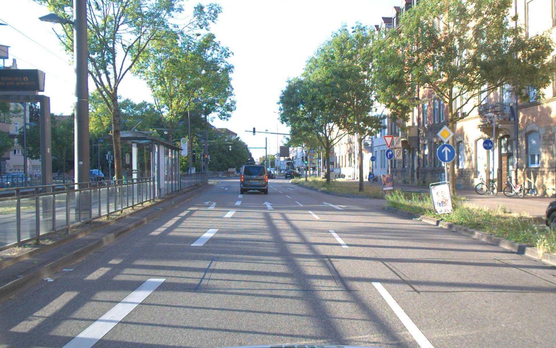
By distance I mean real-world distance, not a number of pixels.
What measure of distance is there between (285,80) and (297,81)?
182 cm

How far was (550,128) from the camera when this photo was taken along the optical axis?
25.0 metres

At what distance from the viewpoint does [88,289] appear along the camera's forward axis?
6.17m

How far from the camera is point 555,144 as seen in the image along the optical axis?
24.6 metres

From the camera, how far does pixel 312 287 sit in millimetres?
6402

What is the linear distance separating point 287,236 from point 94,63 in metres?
8.88

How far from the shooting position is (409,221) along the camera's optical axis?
15.3 metres

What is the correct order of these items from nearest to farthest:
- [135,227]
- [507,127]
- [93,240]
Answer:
[93,240]
[135,227]
[507,127]

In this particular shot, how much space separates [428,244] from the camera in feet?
33.9

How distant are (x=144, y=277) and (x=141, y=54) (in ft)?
34.9

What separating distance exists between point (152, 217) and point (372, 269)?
9.08 m

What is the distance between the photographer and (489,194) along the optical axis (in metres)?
27.5

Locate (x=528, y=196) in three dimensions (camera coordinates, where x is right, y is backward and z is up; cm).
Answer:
(1316, -2507, -130)

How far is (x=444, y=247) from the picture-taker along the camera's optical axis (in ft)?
32.6

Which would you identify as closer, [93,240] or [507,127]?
[93,240]

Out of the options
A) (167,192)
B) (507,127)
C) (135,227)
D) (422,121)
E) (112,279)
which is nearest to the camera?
(112,279)

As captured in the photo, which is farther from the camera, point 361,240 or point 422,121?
point 422,121

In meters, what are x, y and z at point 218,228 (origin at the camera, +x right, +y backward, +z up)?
(-1.75, -12.79, -1.49)

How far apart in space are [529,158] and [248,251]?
23.5 m

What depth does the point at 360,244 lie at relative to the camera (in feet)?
33.9

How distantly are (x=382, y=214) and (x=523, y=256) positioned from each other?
29.1ft

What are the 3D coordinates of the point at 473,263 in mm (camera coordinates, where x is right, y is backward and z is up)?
(3337, -8191, -1537)

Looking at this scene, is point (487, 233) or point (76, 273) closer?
point (76, 273)
